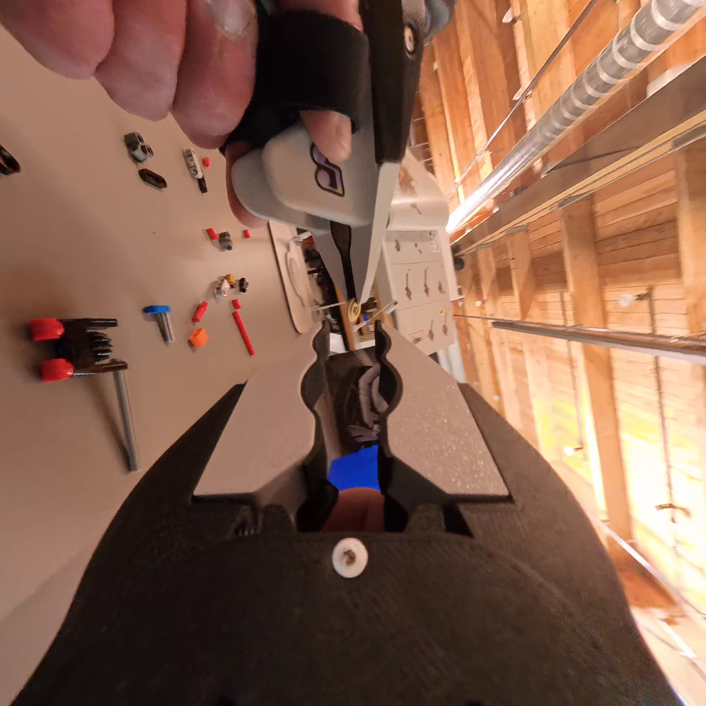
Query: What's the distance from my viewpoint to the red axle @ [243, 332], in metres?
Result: 0.293 m
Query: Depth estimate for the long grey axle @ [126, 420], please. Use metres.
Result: 0.139 m
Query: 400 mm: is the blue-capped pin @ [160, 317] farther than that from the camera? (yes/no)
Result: No
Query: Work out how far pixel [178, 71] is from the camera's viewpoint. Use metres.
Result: 0.093 m
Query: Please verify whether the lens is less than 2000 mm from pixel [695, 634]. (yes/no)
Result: No
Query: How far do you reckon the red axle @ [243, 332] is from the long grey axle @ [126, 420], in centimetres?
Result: 16.2 cm
